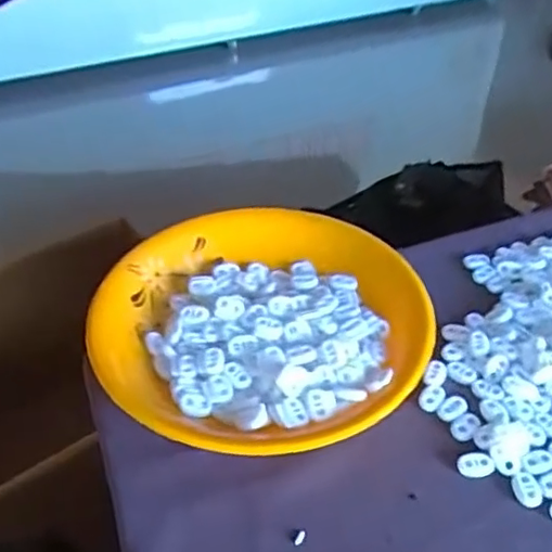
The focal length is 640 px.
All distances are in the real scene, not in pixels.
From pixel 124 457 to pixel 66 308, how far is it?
2.403ft

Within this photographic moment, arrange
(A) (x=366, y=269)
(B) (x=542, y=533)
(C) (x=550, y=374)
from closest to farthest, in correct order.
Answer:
(B) (x=542, y=533), (C) (x=550, y=374), (A) (x=366, y=269)

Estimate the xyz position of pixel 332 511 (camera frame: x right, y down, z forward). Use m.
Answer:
(0.034, 0.144, 0.389)

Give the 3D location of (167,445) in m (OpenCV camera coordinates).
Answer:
(-0.073, 0.114, 0.431)

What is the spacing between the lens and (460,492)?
39.8 centimetres

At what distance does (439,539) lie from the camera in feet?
1.228

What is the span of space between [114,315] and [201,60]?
2402mm

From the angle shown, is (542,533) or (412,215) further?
(412,215)

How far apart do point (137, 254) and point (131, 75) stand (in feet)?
7.796

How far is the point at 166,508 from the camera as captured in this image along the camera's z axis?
0.388 metres

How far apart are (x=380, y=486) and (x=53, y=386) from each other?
0.897m

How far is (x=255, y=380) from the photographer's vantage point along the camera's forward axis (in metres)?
0.439

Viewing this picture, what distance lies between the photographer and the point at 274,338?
0.460 m

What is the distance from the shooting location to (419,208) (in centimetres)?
92.6

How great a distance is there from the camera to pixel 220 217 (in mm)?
560

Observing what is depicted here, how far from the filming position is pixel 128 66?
2.598 m

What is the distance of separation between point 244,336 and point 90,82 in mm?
2028

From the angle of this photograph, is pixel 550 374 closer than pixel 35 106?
Yes

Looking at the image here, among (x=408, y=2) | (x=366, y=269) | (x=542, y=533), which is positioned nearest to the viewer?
(x=542, y=533)

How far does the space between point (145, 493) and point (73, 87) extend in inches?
82.65

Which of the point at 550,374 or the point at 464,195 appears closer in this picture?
the point at 550,374

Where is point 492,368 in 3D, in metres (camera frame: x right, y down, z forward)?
(0.158, 0.067, 0.465)

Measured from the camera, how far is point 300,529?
37.9cm
